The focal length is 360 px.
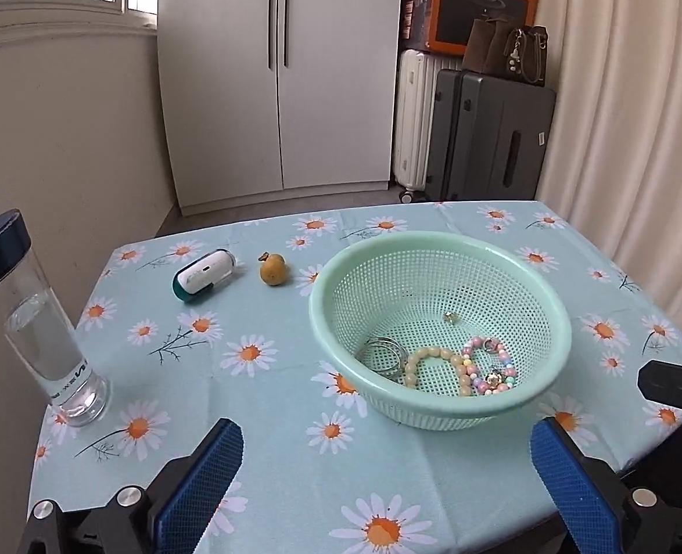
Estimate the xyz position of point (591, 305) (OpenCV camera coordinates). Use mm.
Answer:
(314, 28, 372)

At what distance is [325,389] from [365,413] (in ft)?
0.139

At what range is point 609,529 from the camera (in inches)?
1.78

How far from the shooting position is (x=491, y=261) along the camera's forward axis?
0.329m

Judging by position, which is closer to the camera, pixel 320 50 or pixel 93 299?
pixel 93 299

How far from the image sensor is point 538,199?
124.6 centimetres

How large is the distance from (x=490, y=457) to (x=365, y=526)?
11.0 centimetres

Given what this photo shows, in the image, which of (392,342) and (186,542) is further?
(392,342)

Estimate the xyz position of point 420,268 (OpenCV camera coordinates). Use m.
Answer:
(0.080, -0.009, 0.355)

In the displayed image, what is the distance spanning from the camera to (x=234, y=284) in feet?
1.387

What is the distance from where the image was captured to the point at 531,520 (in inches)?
7.38

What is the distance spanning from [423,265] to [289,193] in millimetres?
1366

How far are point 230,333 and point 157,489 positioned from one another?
11.64 inches

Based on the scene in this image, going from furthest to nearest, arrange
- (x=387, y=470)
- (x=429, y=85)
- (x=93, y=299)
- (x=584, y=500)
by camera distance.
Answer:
1. (x=429, y=85)
2. (x=93, y=299)
3. (x=387, y=470)
4. (x=584, y=500)

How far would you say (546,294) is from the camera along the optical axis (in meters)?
0.273

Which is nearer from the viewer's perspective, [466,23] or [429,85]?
[466,23]

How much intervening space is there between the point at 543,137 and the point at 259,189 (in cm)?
119.8

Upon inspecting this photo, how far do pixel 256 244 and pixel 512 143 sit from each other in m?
1.011

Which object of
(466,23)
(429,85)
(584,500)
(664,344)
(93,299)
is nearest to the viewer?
(584,500)

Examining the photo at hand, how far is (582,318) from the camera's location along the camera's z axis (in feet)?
1.159

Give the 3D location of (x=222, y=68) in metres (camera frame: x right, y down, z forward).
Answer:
(-0.504, -0.859, 1.236)

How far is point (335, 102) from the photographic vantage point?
1.410 m

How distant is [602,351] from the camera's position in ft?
1.017
